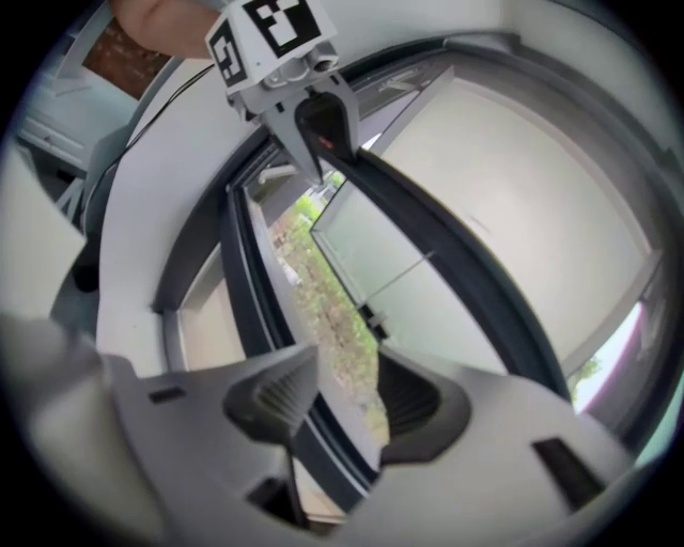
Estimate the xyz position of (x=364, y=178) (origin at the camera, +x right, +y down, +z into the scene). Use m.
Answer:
(0.023, -0.106, 0.174)

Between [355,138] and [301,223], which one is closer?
[355,138]

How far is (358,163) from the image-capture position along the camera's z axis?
0.601ft

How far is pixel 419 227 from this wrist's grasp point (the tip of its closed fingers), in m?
0.121

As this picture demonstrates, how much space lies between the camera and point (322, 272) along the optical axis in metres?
1.862

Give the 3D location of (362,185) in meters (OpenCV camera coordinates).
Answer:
(0.020, -0.098, 0.175)

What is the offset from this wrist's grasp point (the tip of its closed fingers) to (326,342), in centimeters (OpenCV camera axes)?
(-21.2, 78.7, 162.0)

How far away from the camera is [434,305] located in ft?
1.214

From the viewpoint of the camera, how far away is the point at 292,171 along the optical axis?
1.270 feet

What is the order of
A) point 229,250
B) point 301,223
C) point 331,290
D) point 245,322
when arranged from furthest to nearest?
point 301,223
point 331,290
point 229,250
point 245,322

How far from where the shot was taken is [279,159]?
0.342m

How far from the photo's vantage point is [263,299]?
0.684ft

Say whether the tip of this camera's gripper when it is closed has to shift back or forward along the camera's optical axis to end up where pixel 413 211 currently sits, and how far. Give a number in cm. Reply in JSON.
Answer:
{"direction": "forward", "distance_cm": 3.6}

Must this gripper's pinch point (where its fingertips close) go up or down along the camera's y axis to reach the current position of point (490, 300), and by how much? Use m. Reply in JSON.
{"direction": "up", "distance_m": 0.028}

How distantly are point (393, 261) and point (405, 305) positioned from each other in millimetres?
125

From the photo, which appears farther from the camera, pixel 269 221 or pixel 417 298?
pixel 269 221

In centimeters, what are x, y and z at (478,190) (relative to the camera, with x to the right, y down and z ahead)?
(32.0, -18.9, 30.0)

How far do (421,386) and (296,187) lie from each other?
1.892 feet

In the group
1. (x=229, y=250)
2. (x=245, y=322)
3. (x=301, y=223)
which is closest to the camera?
(x=245, y=322)

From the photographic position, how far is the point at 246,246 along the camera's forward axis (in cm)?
24.8

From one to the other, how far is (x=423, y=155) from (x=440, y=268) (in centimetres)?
43.4

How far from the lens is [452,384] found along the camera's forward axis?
2.01 inches

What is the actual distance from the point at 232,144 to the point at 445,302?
66.3 centimetres

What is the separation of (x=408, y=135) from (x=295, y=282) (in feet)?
6.087

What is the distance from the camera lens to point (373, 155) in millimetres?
170

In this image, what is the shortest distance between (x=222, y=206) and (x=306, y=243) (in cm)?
169.5

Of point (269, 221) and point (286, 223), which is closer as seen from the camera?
point (269, 221)
